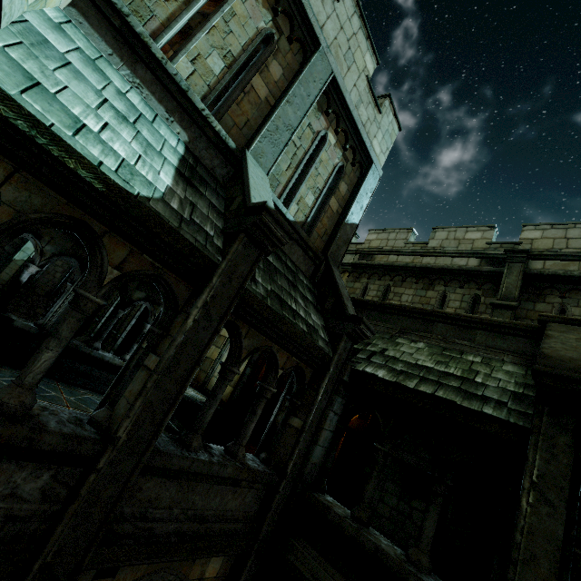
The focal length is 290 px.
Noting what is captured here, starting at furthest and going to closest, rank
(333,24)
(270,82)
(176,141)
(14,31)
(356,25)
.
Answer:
(356,25), (333,24), (270,82), (176,141), (14,31)

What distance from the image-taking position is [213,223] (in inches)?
163

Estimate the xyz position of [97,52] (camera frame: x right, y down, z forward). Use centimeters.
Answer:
(-241, -298, 363)

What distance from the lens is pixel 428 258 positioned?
11.6 m

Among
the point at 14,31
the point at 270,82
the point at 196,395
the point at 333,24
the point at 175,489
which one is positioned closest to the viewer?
the point at 14,31

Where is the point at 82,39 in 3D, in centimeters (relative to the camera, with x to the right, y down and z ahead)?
(-250, -301, 348)

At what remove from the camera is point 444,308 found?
34.2ft

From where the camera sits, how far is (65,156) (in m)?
2.59

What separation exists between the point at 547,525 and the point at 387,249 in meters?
10.6

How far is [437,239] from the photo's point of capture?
11867mm

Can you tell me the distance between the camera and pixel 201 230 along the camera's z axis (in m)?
3.80

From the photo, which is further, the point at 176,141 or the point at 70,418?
the point at 176,141

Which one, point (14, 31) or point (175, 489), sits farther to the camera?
point (175, 489)

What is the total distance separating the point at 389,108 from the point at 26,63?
357 inches

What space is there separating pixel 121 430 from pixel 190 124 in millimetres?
4538

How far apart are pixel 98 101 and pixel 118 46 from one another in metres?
1.50

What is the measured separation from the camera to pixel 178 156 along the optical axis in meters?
4.19

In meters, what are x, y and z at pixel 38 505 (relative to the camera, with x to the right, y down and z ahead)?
(-2.45, 2.09, 2.83)

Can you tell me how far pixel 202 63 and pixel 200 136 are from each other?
3.90 ft

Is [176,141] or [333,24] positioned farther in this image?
[333,24]

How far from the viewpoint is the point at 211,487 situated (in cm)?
432

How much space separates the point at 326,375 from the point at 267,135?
481cm

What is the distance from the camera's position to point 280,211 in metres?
6.24
